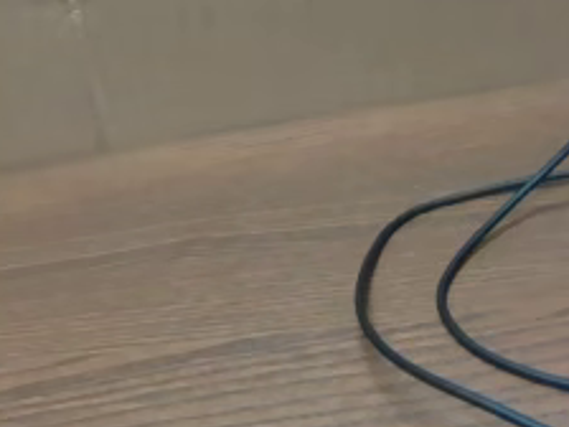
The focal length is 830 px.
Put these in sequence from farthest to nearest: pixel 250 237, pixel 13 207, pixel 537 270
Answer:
pixel 13 207 > pixel 250 237 > pixel 537 270

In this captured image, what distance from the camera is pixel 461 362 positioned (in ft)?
1.246

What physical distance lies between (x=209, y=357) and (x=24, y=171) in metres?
0.306

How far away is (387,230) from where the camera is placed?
1.568 ft

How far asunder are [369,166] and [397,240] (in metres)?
0.092

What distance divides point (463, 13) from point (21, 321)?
0.371 meters

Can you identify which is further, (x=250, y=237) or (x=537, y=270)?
(x=250, y=237)

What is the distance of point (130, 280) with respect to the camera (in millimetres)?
477

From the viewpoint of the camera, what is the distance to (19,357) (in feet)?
1.407

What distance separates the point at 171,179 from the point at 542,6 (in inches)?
11.28

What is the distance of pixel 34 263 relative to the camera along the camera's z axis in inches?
20.15

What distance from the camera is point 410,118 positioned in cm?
60.3

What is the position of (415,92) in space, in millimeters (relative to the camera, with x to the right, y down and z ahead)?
(94, -90, 628)

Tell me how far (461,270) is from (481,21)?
24.0cm

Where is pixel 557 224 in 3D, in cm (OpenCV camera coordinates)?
(14.1, 0.5, 46.1)

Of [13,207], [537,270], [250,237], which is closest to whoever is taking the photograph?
[537,270]

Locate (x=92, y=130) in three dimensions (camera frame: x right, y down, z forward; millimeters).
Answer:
(-153, -66, 641)

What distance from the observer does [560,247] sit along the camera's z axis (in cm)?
44.3

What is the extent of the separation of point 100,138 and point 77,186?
6.1cm

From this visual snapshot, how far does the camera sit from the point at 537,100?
593mm

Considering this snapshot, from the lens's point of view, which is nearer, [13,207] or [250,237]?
[250,237]

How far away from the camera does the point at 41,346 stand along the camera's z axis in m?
0.435
